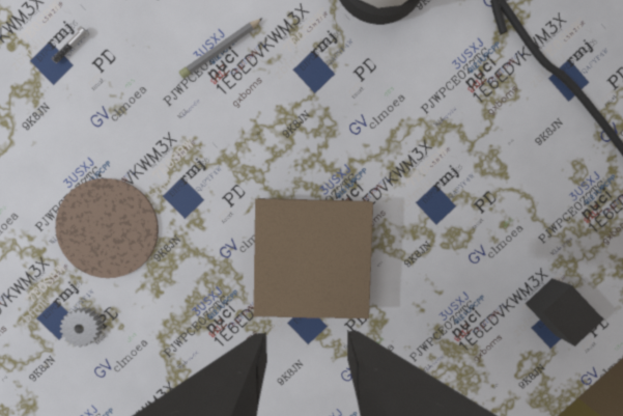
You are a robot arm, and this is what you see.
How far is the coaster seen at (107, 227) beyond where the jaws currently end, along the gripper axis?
18.7cm
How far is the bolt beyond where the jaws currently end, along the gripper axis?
19.0cm
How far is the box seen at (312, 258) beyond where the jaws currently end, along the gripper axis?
15.9cm
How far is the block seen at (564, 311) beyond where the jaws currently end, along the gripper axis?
16.4cm
